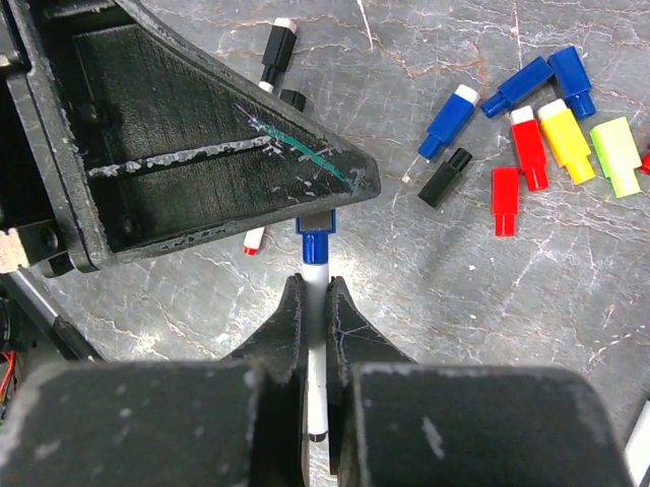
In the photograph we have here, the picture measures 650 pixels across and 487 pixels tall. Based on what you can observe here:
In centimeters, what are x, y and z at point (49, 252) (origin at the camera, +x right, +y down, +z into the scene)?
(-6.5, 0.2, 9.2)

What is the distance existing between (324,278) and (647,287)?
158 mm

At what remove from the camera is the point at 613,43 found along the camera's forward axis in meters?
0.189

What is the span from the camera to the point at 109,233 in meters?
0.099

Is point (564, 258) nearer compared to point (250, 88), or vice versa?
point (250, 88)

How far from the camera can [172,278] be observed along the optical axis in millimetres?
282

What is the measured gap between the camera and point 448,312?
0.214 metres

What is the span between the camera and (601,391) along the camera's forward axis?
0.188m

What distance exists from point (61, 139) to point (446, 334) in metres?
0.191

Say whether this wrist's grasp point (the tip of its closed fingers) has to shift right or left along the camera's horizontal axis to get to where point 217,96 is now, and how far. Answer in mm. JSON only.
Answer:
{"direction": "left", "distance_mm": 27}

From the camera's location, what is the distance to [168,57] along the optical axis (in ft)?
0.342

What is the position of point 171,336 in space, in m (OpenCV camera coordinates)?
(-0.109, 0.065, 0.281)

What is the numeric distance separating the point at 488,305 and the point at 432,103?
11.4cm

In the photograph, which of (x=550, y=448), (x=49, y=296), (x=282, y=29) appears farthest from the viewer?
(x=49, y=296)

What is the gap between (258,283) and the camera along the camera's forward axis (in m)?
0.256

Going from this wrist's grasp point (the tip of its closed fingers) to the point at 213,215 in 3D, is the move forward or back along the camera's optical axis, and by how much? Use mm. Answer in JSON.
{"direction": "back", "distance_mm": 36}

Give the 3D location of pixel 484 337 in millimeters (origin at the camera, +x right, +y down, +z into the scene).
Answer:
(84, 49, 207)

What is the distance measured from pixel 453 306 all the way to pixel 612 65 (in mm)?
140

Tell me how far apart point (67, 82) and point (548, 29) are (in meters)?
0.216

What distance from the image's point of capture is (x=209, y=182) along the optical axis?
0.112m

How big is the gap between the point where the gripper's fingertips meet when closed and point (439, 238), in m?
0.095

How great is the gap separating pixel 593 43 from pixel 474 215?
0.327ft

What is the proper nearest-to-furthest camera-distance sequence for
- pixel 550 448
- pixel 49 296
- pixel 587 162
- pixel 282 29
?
pixel 550 448 → pixel 587 162 → pixel 282 29 → pixel 49 296

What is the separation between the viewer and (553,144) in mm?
189

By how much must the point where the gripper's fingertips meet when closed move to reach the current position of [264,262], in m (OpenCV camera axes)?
(-0.037, -0.006, 0.105)

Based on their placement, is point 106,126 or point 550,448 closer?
point 550,448
